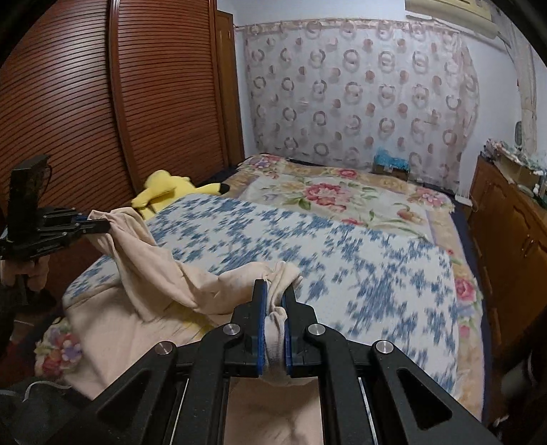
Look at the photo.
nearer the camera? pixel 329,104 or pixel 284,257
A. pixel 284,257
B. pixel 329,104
A.
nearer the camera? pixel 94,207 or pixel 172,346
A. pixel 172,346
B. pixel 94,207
A.
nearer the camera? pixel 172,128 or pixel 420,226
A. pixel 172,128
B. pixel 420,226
B.
